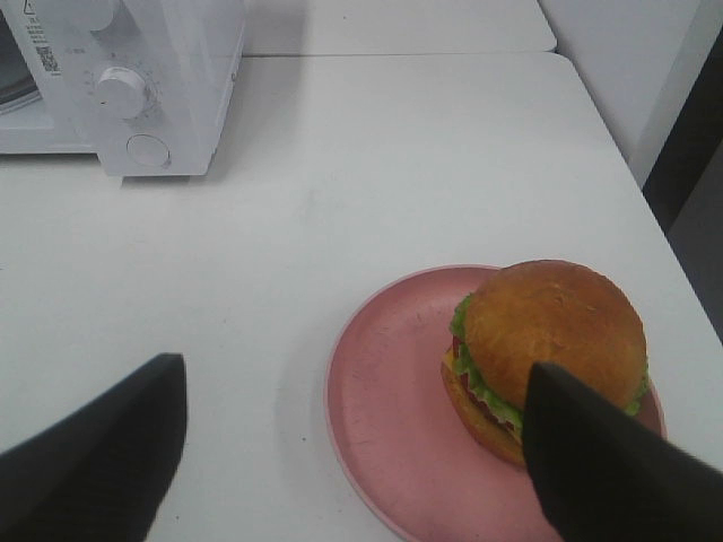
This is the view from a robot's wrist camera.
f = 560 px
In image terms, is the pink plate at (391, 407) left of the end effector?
Nope.
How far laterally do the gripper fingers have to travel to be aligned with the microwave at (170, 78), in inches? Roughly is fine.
Left 6in.
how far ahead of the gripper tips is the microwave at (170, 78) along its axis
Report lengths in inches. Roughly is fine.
15in.
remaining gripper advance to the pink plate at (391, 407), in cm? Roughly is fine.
21cm.
